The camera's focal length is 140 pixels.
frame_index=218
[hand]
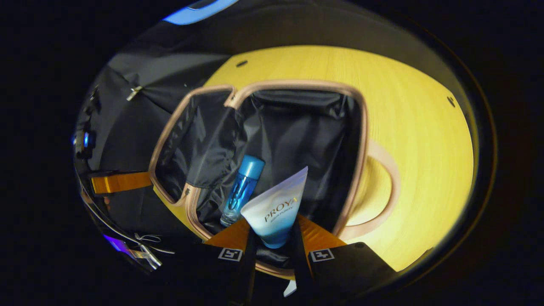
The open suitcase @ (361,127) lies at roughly 5.6 in from the camera.
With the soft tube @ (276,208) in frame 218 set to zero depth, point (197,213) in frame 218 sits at 3.7 in.
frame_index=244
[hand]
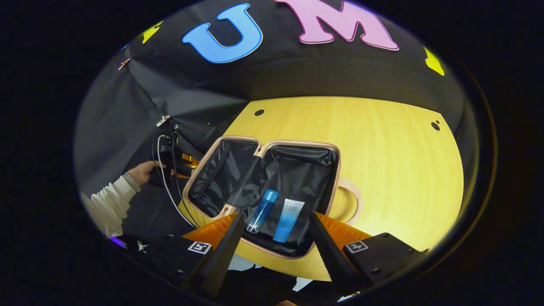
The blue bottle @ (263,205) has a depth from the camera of 12.4 in.
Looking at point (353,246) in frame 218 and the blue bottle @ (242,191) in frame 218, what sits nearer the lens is point (353,246) in frame 218.
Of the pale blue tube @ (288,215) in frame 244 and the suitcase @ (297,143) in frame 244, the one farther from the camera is the suitcase.
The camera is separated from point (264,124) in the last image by 24.6 in.
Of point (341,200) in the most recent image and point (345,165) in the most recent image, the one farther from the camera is point (345,165) in the most recent image.
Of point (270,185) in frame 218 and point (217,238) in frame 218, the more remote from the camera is point (270,185) in frame 218.
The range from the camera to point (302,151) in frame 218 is 8.9 in.
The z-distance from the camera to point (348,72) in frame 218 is 10.8 in.
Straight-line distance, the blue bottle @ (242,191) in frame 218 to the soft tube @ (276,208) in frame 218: 5.1 in.
